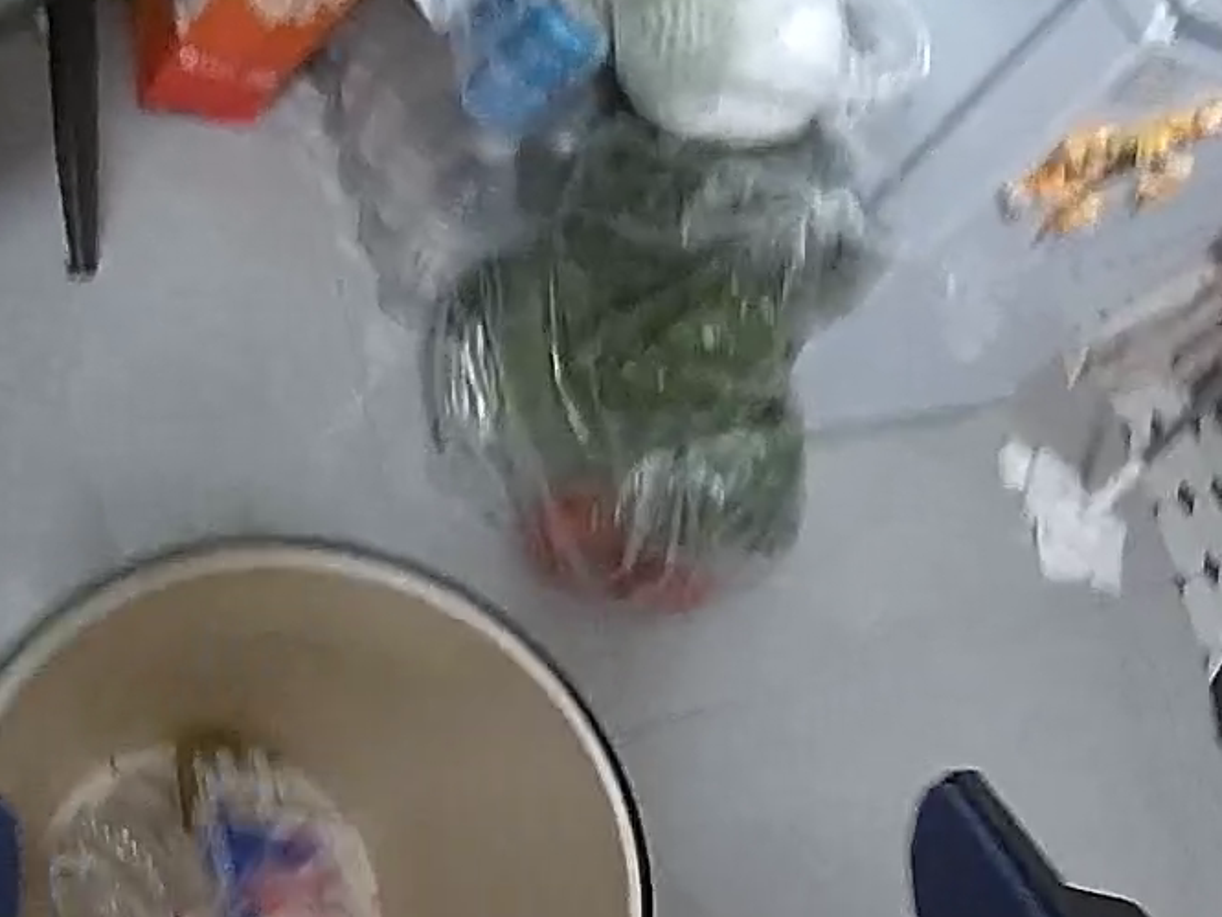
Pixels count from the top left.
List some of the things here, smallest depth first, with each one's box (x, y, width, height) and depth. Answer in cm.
- plastic bag of vegetables: [428, 114, 454, 498], 75.5 cm
- crumpled white tissue: [1000, 439, 143, 156], 116.2 cm

